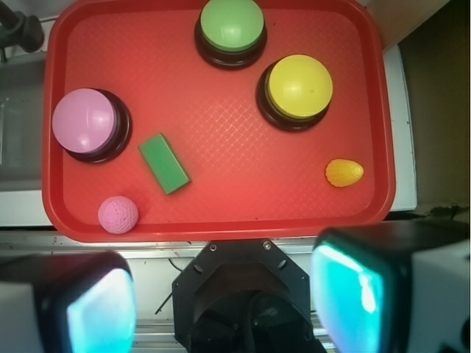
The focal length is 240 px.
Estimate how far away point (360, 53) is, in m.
0.293
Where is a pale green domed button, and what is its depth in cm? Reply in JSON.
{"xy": [232, 26], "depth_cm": 24.9}
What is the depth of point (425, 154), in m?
0.280
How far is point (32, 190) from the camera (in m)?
0.275
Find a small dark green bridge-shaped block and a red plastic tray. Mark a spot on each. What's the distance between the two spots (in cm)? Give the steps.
Small dark green bridge-shaped block: at (164, 162), depth: about 24.7 cm
Red plastic tray: at (221, 214), depth: about 27.6 cm
Offset in the image plane: about 8.1 cm
Depth offset = 27.6 - 24.7 = 2.9 cm
Total distance = sqrt(offset in the image plane^2 + depth offset^2) = sqrt(8.1^2 + 2.9^2) = 8.6 cm
